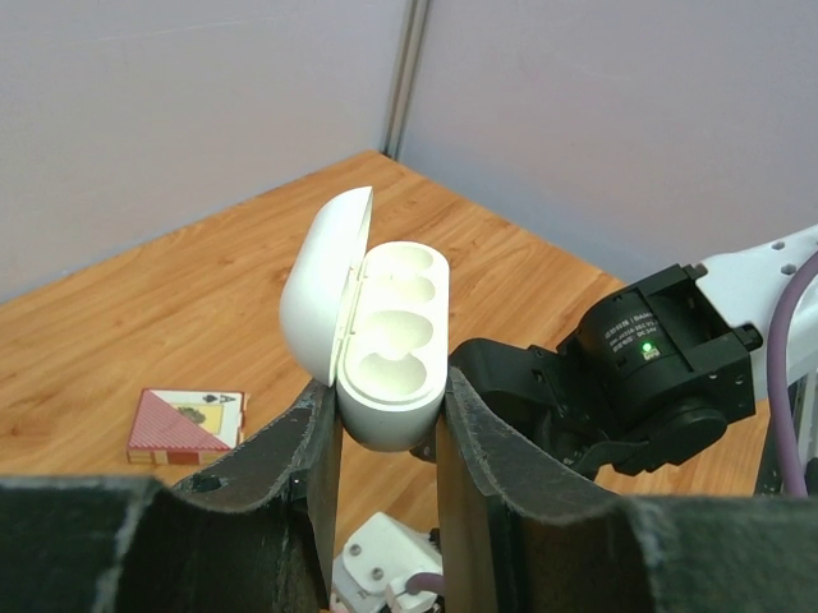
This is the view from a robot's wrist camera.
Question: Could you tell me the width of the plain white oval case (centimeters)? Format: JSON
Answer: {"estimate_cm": 4}

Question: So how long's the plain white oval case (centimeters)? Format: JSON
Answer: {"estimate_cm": 6}

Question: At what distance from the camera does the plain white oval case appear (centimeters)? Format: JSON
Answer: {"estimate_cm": 12}

